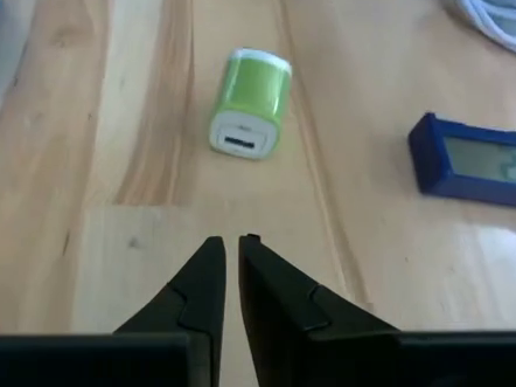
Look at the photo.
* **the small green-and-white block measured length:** 0.044 m
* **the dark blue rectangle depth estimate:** 0.160 m
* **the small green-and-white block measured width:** 0.025 m
